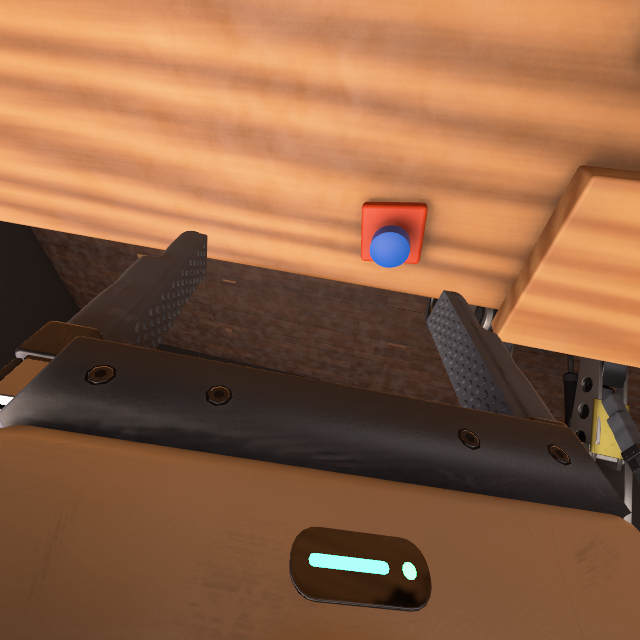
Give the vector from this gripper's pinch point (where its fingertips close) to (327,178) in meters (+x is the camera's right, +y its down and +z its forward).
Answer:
(0.004, -0.116, 0.150)

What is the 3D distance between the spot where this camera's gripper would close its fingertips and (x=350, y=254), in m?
0.206

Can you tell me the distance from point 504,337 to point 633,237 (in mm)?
130

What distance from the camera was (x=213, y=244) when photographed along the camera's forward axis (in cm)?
38.3

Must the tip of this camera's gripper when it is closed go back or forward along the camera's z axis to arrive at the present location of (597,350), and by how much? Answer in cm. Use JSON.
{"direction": "forward", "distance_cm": 16.8}

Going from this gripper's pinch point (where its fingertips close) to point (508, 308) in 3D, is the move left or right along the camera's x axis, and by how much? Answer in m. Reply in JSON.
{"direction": "right", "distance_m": 0.188}

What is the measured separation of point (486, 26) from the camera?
8.38 inches

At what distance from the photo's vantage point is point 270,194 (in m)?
0.325

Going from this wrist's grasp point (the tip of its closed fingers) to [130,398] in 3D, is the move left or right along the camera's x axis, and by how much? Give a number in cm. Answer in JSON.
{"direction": "left", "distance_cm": 3.5}

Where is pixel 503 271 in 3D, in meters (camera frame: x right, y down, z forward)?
(0.184, -0.049, 0.320)

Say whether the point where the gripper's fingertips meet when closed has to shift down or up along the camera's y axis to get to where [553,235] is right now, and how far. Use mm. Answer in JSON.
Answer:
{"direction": "up", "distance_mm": 52}

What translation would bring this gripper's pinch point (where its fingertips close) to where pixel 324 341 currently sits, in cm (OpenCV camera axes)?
(2.0, 12.5, 143.1)

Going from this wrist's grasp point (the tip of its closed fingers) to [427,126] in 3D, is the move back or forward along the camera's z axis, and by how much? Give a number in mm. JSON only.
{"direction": "forward", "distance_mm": 105}

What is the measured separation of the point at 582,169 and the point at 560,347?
0.566 feet

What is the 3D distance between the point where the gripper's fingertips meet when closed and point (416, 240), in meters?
0.188

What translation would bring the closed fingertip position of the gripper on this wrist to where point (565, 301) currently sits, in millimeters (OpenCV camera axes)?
(224, 1, 142)

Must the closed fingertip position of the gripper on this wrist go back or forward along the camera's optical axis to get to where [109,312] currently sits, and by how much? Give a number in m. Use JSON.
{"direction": "back", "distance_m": 0.065}

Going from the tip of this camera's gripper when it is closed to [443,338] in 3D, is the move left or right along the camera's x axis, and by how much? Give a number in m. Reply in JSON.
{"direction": "right", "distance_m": 0.052}

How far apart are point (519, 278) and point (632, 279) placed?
8.1cm

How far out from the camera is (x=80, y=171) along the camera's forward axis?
36.0 centimetres
